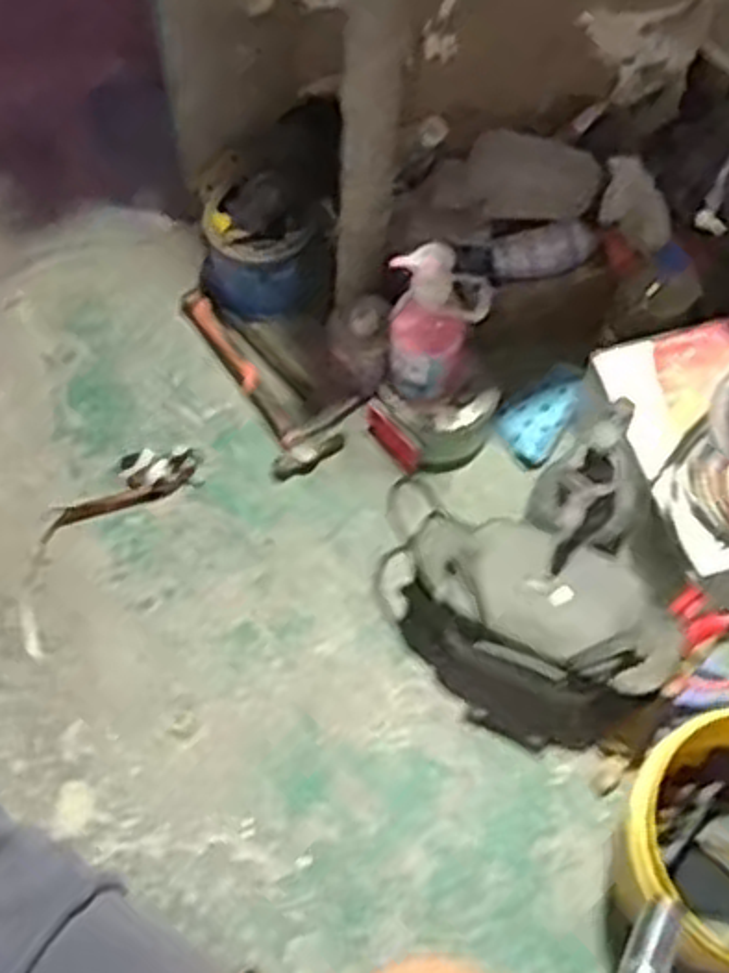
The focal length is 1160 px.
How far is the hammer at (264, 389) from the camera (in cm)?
167.9
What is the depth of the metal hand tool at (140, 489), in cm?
162.0
